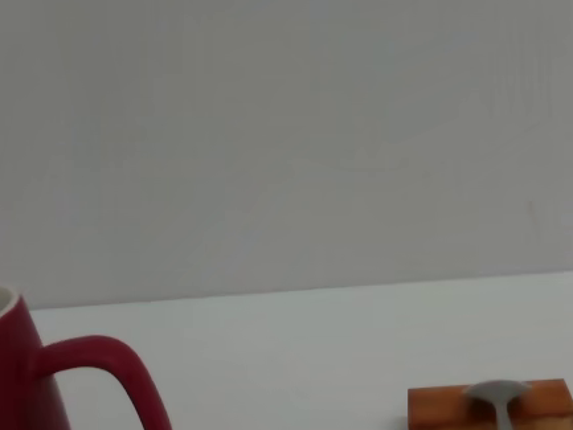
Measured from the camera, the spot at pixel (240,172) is 49 cm away.
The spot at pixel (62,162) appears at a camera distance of 51 cm.
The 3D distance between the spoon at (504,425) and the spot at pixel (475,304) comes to 17 cm.
